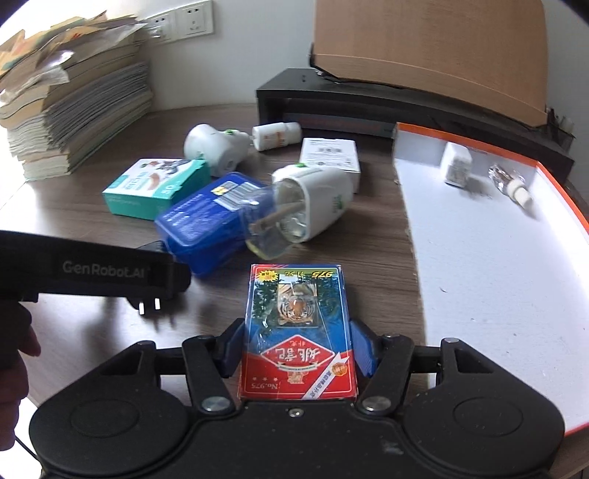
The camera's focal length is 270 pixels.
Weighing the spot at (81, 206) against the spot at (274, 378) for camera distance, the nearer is the spot at (274, 378).
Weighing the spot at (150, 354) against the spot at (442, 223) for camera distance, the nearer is the spot at (150, 354).
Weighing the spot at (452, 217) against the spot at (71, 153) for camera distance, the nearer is the spot at (452, 217).
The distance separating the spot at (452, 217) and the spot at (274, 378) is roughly 22.5 cm.
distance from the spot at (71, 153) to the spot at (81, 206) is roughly 17.0 cm
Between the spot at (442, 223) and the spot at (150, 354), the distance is 25.2 cm.
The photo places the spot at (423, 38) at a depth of 26.1 cm.
